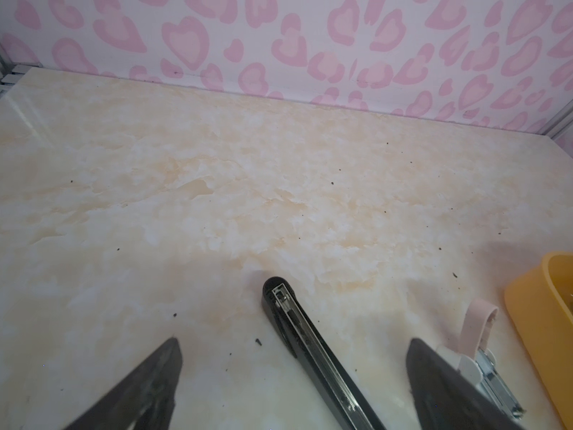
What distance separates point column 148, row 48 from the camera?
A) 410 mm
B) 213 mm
A)
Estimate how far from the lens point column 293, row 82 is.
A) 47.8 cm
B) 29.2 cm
A)
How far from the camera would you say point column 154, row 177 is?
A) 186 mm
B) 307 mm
B)
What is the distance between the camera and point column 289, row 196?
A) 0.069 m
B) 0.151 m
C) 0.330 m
C)
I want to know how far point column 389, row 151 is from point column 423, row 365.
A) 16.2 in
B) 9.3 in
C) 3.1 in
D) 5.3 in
A)
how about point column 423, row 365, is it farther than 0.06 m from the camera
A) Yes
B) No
A)
